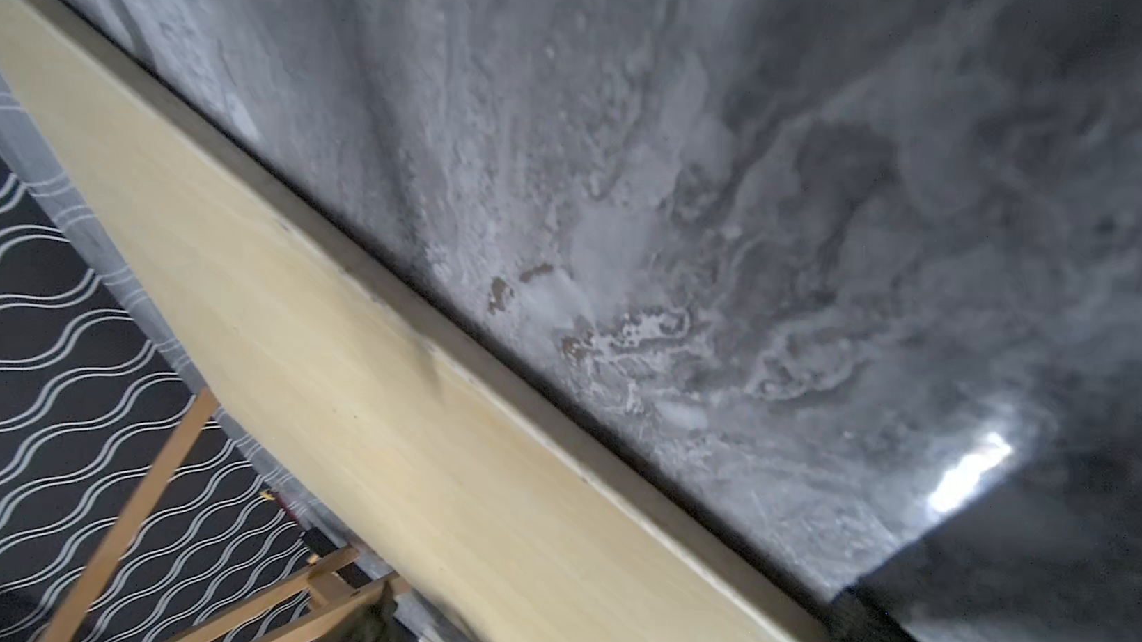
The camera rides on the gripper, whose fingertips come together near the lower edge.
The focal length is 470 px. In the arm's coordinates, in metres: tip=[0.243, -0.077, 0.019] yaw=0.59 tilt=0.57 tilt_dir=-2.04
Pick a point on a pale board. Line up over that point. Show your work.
Pale board: at (637, 626)
Where the gripper would land: (656, 573)
Gap right in the picture ≈ -0.005 m
Gap up in the picture ≈ -0.035 m
Picture right, in the arm's axes = (cos(yaw), sin(yaw)) = (cos(0.59), sin(0.59)) = (0.831, 0.556)
Picture up, in the arm's axes = (-sin(yaw), cos(yaw)) = (-0.556, 0.831)
Move = gap right * picture right + gap up * picture up = -0.005 * (0.831, 0.556) + (-0.035) * (-0.556, 0.831) = (0.015, -0.032) m
Target = tip + move = (0.243, -0.077) + (0.015, -0.032) = (0.258, -0.109) m
Length of the move = sqrt(0.015^2 + (-0.032)^2) = 0.035 m
Lined up to begin with (within 0.02 m)? 0.035 >= 0.02, so no
